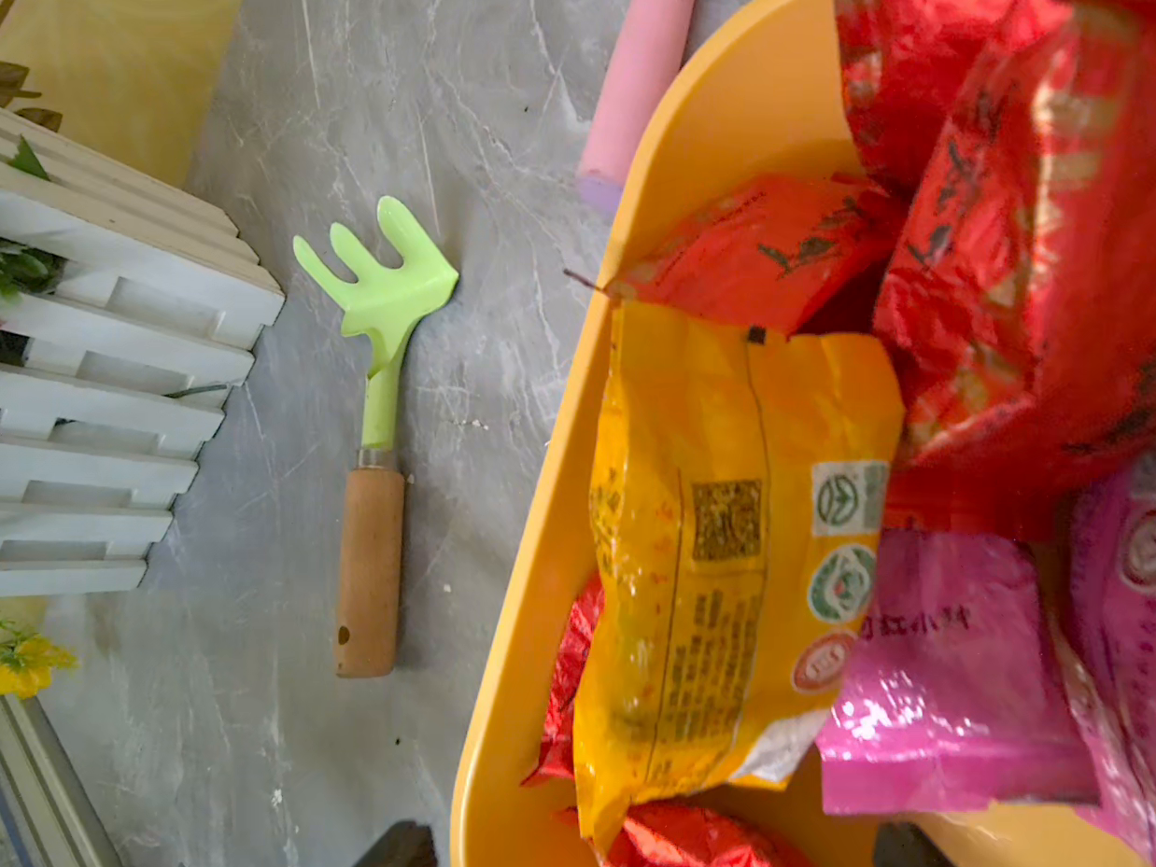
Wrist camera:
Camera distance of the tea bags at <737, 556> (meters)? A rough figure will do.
0.10 m.
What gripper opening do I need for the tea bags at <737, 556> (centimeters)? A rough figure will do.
5 cm.
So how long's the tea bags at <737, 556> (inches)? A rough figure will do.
3 in.
